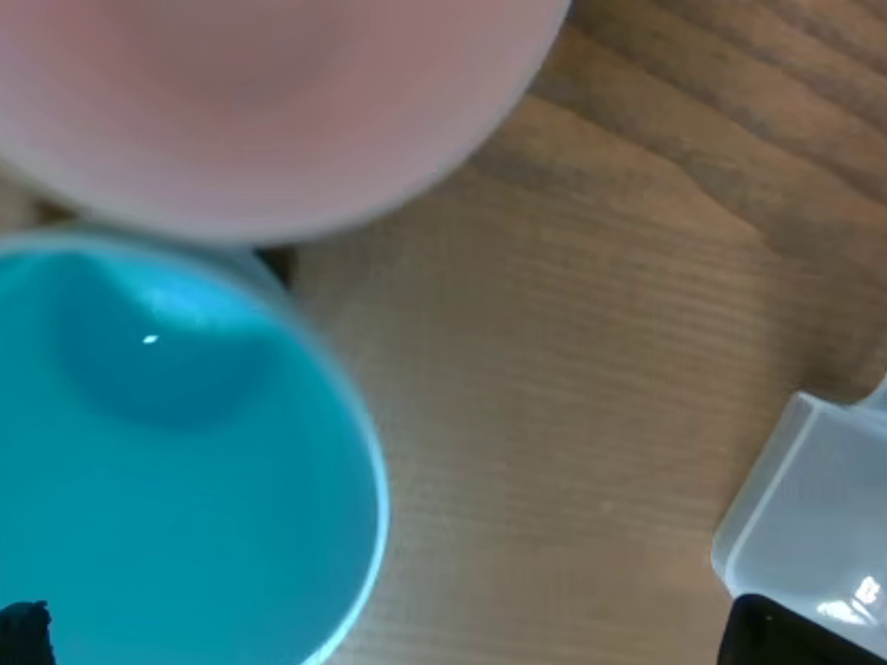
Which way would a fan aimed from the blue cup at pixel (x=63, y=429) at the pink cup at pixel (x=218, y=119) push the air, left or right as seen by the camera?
right
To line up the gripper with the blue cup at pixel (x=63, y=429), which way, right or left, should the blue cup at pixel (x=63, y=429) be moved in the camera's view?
right
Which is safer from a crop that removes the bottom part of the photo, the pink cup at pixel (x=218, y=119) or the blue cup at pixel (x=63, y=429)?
the pink cup
